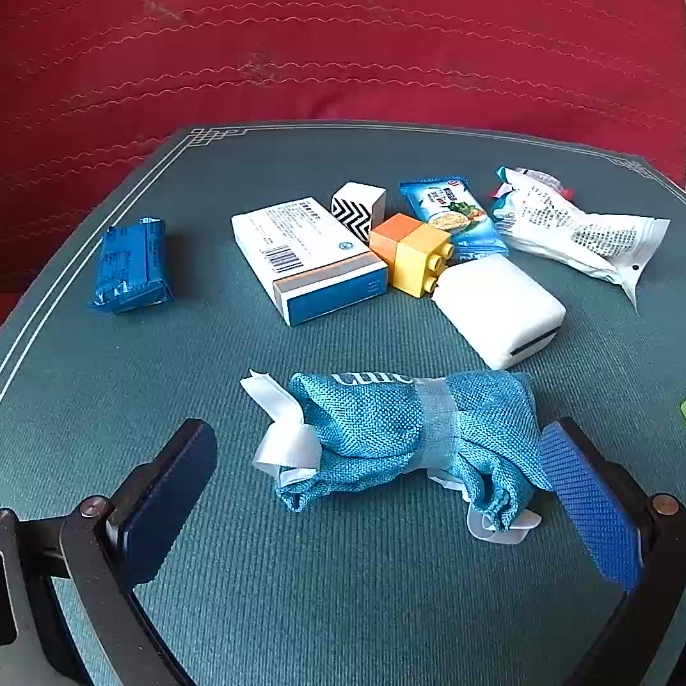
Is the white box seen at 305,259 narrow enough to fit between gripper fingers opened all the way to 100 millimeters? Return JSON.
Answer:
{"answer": true}
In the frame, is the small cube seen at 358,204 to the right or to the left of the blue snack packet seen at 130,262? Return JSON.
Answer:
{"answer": "right"}
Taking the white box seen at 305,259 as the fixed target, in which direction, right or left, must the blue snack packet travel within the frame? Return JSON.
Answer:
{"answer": "right"}
